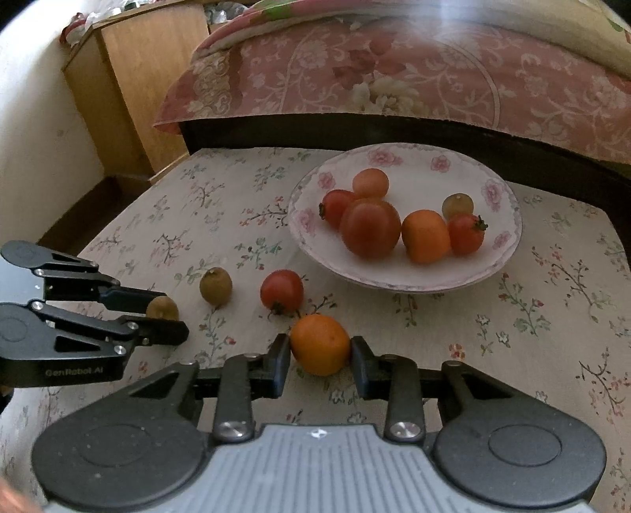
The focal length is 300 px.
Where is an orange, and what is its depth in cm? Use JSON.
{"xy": [320, 343], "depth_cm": 13.3}
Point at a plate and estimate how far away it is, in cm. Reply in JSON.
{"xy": [501, 241], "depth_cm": 17.6}
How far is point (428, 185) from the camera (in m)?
0.250
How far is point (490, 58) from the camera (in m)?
0.185
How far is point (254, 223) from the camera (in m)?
0.272
